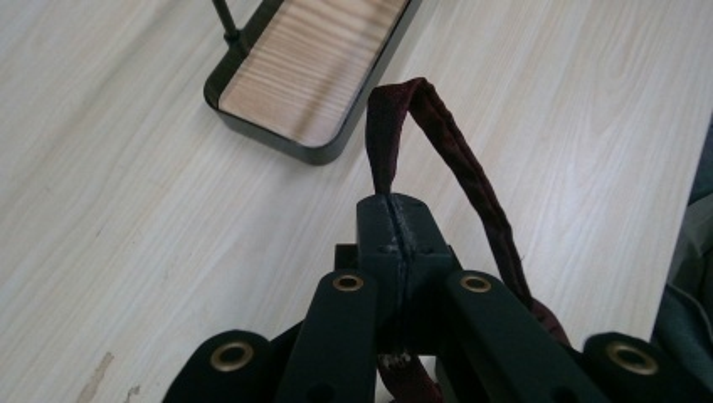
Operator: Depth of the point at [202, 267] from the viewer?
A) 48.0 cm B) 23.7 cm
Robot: B
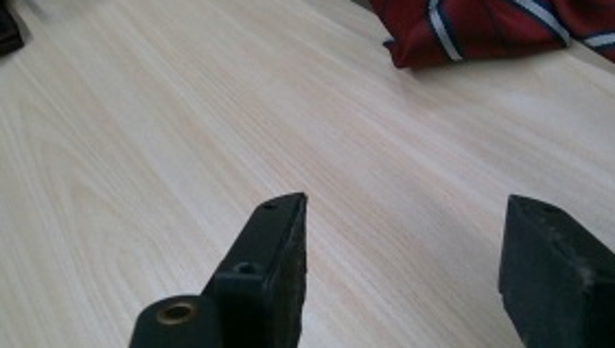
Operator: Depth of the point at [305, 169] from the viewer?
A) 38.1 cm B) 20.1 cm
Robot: B
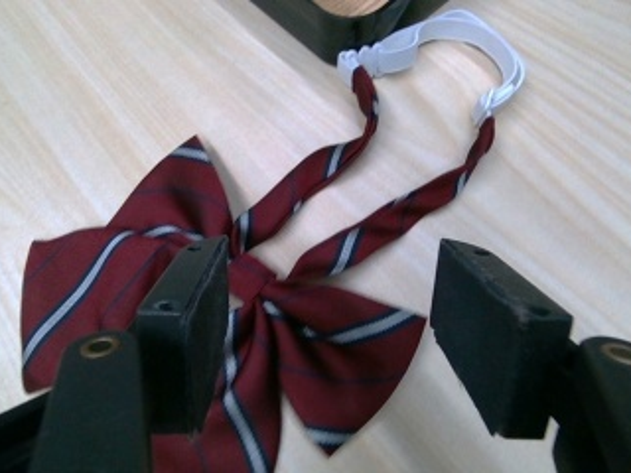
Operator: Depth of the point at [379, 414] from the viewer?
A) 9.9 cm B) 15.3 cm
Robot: B
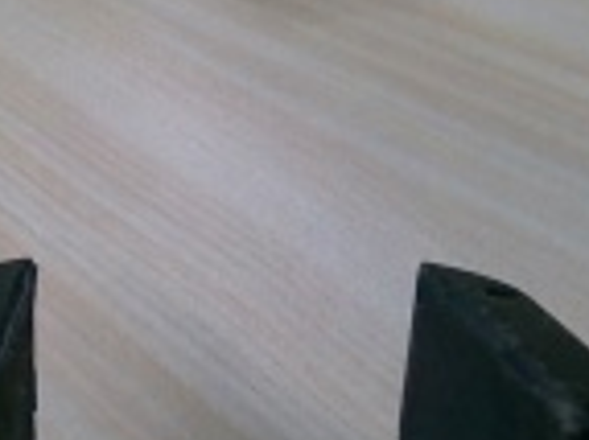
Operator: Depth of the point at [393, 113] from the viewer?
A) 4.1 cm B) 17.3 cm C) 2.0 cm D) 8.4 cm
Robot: B
